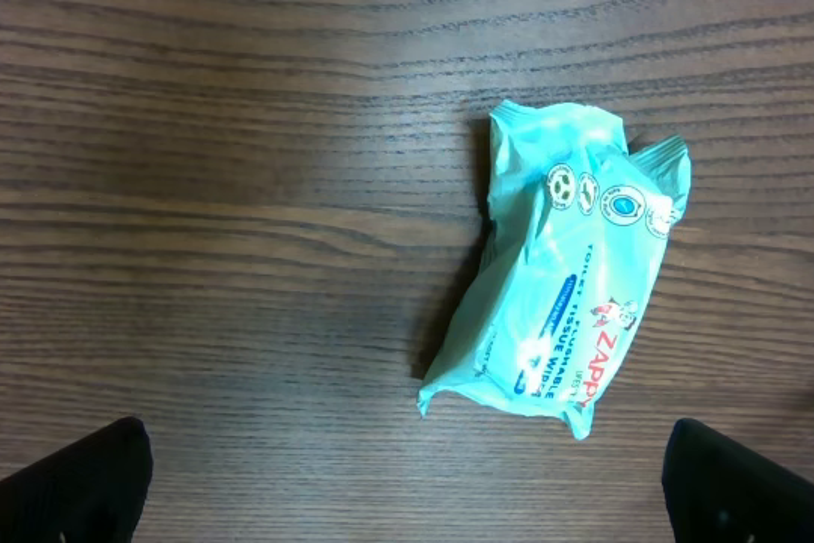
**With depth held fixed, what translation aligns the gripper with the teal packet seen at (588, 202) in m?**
Right by 0.062 metres; up by 0.023 metres

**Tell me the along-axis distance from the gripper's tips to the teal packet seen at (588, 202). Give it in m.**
0.081 metres

